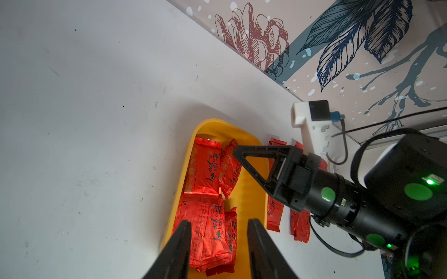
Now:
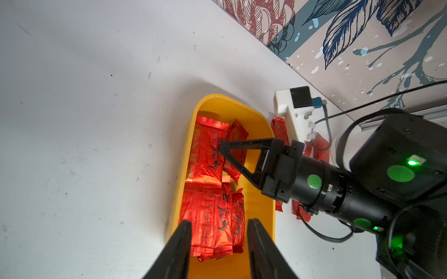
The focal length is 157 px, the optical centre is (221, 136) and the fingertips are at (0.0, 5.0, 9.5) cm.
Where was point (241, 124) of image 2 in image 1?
[237, 143]
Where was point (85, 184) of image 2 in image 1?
[95, 204]
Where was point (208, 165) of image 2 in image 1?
[205, 178]
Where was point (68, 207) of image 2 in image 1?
[80, 225]
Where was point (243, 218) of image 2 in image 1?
[235, 237]
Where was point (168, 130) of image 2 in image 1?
[171, 154]
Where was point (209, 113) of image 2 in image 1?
[206, 135]
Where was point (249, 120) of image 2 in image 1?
[244, 140]
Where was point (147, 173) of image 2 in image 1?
[150, 194]
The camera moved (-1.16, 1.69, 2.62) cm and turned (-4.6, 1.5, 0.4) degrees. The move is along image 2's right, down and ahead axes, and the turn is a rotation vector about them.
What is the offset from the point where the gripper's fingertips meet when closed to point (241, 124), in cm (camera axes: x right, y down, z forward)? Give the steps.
Same point in image 1: (237, 143)
Lens distortion: small, but non-square pixels can throw off triangulation
Depth by eye ≈ 30.1 cm
Right of the camera ≈ 3.9 cm
Down from the camera ≈ -2.1 cm
From the fingertips = (right, down, depth) − fingertips = (3.9, -2.1, 30.1) − (0.0, 5.0, 9.5) = (3.9, -7.1, 20.6) cm
Would closing now pinch that exact spot? no
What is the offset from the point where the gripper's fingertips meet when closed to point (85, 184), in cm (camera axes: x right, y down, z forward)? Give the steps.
Same point in image 1: (95, 204)
Lens distortion: small
Corrected for the turn = (95, 204) rotated by (4.6, -1.5, -0.4) degrees = (93, 192)
Disparity in x = 93 − 85 = 8 px, too small to triangulate
Depth by eye ≈ 19.1 cm
Right of the camera ≈ -16.6 cm
Down from the camera ≈ 5.5 cm
From the fingertips = (right, down, depth) − fingertips = (-16.6, 5.5, 19.1) − (0.0, 5.0, 9.5) = (-16.6, 0.5, 9.6) cm
Would closing now pinch that exact spot? no
